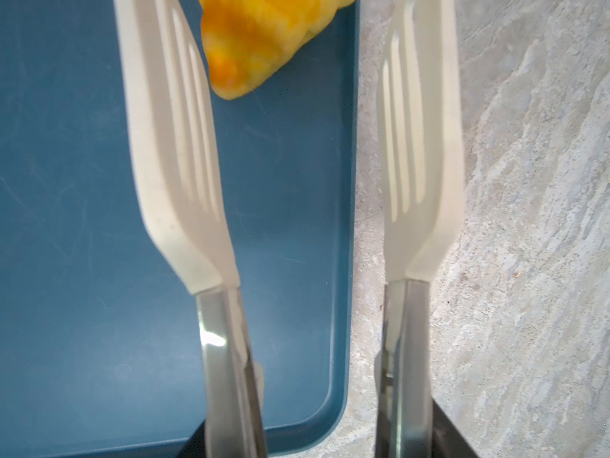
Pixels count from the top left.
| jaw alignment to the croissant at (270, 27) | 20 mm to the left, 109 mm up |
